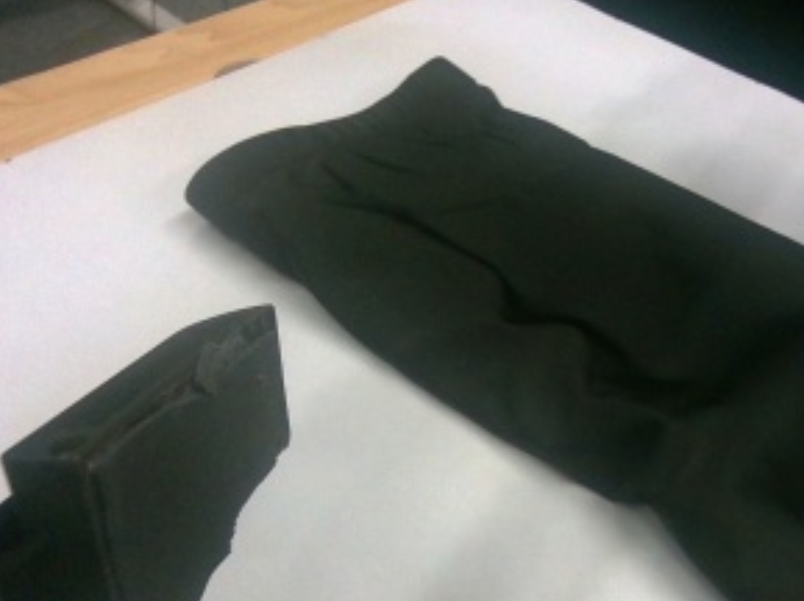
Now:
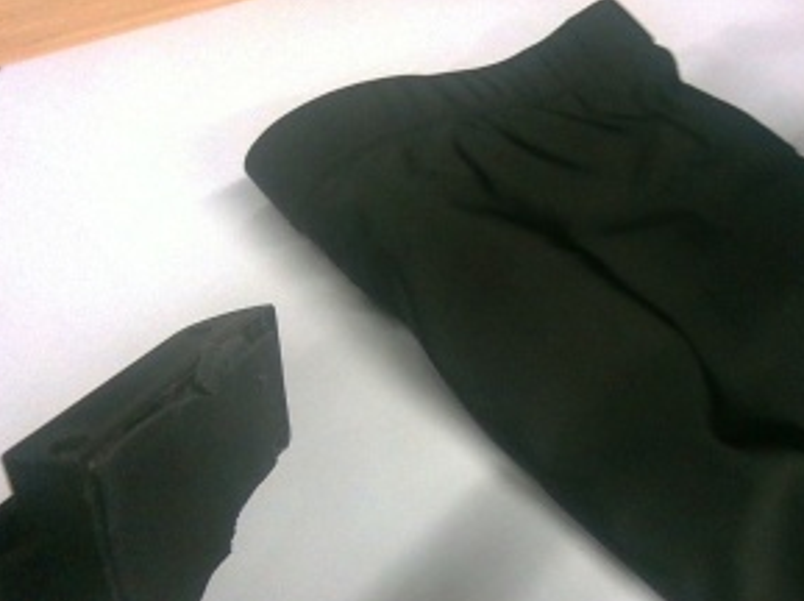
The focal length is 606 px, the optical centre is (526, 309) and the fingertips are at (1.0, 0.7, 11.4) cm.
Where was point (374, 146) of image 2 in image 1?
[269, 172]
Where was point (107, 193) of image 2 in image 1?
[92, 229]
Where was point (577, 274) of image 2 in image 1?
[414, 237]
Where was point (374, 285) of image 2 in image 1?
[278, 262]
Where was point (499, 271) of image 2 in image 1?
[358, 240]
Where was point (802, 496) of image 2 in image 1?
[558, 346]
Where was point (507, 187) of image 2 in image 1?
[364, 189]
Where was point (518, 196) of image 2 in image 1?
[373, 194]
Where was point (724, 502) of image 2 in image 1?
[509, 357]
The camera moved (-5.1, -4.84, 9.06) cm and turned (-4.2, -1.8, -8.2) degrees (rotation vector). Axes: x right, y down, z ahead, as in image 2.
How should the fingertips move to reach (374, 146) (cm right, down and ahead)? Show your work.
In image 1: (269, 172)
Lens distortion: small
With the camera's turn undone = (269, 172) rotated by (4.2, 1.8, 8.2) degrees = (311, 92)
Disparity in x = 311 − 374 = -63 px
Pixels from centre = 311 − 526 = -215 px
Depth = (focal length × move right − pixels from centre × move ahead) / disparity = (606 × (-5.1) − (-215) × 9.06) / (-63) = (-3090.6 − (-1947.9)) / (-63) = -1142.7 / (-63) = 18.1 cm
Right of the camera = (x − centre x) × depth / focal length = (374 − 526) × 18.1 / 606 = -4.5 cm
Down from the camera = (y − centre y) × depth / focal length = (146 − 309) × 18.1 / 606 = -4.9 cm
Offset = (right, down, depth) − fingertips = (-4.5, -4.9, 18.1) − (1.0, 0.7, 11.4) = (-5.5, -5.6, 6.7) cm
Would the fingertips close on that exact spot? no
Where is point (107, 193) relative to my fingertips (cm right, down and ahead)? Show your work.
In image 1: (92, 229)
Lens distortion: small
With the camera's turn undone = (92, 229) rotated by (4.2, 1.8, 8.2) degrees = (132, 126)
Disparity in y = 126 − 193 = -67 px
Pixels from centre = 126 − 309 = -183 px
Depth = (focal length × move down − pixels from centre × move ahead) / disparity = (606 × (-4.84) − (-183) × 9.06) / (-67) = (-2933.04 − (-1657.98)) / (-67) = -1275.06 / (-67) = 19.0 cm
Right of the camera ≈ -13.3 cm
Down from the camera ≈ -3.7 cm
Offset = (right, down, depth) − fingertips = (-13.3, -3.7, 19.0) − (1.0, 0.7, 11.4) = (-14.3, -4.4, 7.6) cm
Would the fingertips close on that exact spot? no
